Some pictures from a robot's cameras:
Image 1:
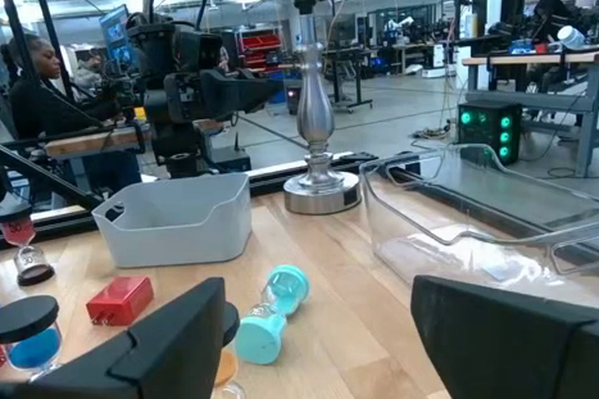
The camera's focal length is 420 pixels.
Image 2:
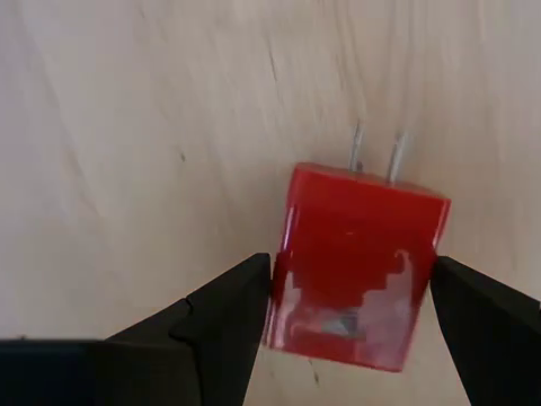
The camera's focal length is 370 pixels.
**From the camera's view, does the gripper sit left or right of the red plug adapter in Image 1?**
right

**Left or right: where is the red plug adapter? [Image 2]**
right

